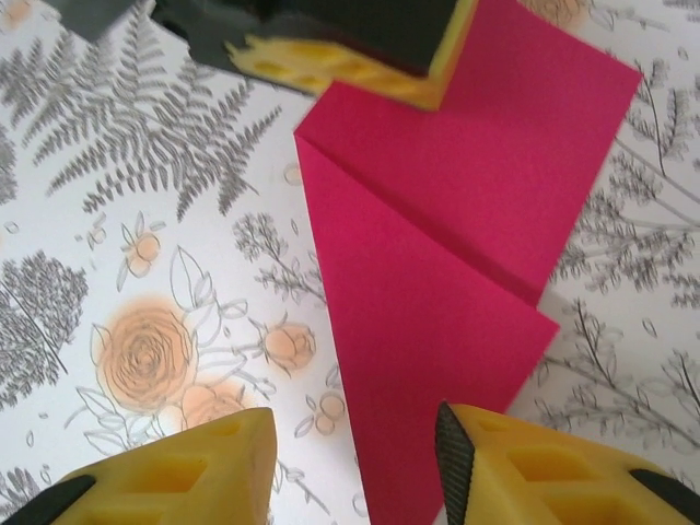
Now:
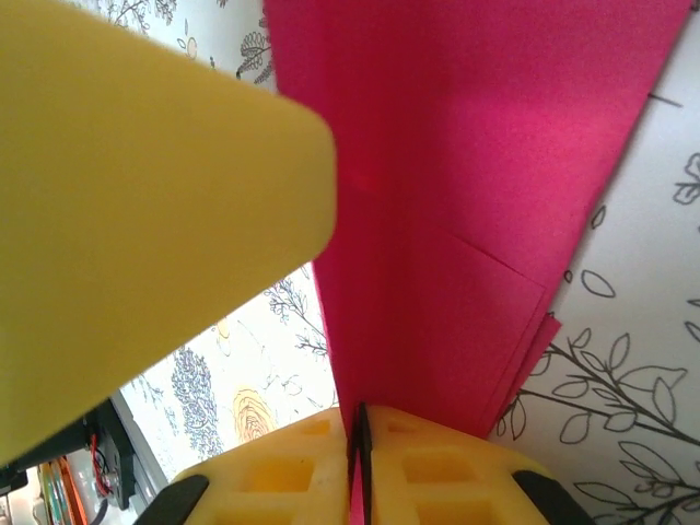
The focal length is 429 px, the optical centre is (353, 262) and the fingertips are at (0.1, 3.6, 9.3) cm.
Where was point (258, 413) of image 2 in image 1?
[162, 333]
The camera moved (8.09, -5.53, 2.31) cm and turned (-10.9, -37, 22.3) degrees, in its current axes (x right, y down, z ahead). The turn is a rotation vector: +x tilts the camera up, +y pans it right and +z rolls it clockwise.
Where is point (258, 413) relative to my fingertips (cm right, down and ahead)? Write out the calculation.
In image 1: (162, 333)
Lens distortion: small
With the camera's turn undone = (162, 333) rotated by (10.9, 37, -22.3) degrees = (470, 258)
Parallax in x = 470 - 258 = 212 px
Pixels from centre = 470 - 353 = 117 px
Depth = (focal length · move right - pixels from centre · move ahead) / parallax = (429 · 8.09 - 117 · 2.31) / 212 = (3470.61 - 270.27) / 212 = 3200.34 / 212 = 15.1 cm
Right of the camera = (x - centre x) · depth / focal length = (258 - 353) · 15.1 / 429 = -3.3 cm
Down from the camera = (y - centre y) · depth / focal length = (413 - 262) · 15.1 / 429 = 5.3 cm
Offset = (right, down, depth) - fingertips = (-3.3, 5.3, 15.1) - (0.1, 3.6, 9.3) = (-3.4, 1.7, 5.8) cm
Between the fingers? no
